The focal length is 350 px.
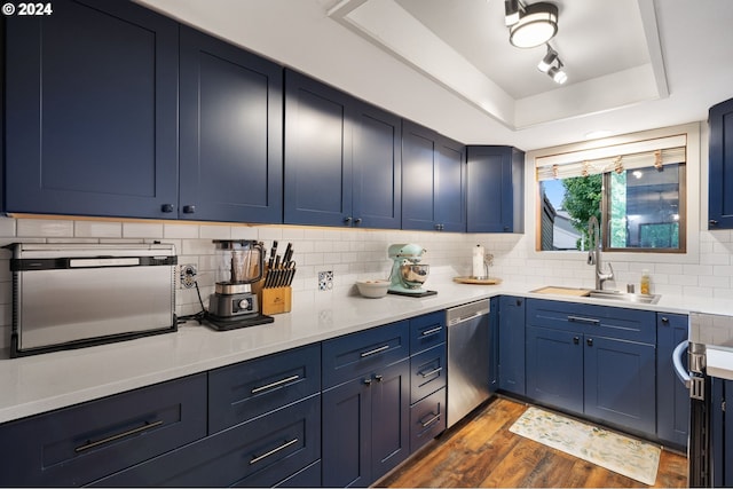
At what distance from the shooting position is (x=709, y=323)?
5.89 ft

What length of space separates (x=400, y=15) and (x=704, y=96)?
2005mm

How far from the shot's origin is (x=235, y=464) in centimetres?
125

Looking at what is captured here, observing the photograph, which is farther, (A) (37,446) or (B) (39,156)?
(B) (39,156)

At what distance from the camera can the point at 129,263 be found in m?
1.38

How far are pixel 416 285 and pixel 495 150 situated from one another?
1.61 m

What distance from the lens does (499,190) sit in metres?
3.24

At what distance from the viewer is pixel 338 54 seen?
1658 millimetres

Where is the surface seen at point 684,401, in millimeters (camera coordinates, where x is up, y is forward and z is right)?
(-977, 2150, 1979)

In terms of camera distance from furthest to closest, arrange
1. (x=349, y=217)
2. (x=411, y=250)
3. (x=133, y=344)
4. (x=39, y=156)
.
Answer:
1. (x=411, y=250)
2. (x=349, y=217)
3. (x=133, y=344)
4. (x=39, y=156)

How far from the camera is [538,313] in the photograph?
2.73m

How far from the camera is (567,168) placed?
325 cm

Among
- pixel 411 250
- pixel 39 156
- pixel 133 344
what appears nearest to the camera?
pixel 39 156

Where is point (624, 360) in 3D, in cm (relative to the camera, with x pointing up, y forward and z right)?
(-79, 237, 177)

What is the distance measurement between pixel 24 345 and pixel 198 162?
874 millimetres

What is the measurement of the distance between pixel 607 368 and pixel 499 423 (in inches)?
33.5

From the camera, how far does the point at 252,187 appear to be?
5.43ft

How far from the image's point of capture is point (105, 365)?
1099mm

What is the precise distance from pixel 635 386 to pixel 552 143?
6.82ft

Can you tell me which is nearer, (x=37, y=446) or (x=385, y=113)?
(x=37, y=446)

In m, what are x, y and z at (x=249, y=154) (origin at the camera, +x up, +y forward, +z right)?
(0.43, 1.64, -0.56)

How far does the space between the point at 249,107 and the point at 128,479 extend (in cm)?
148
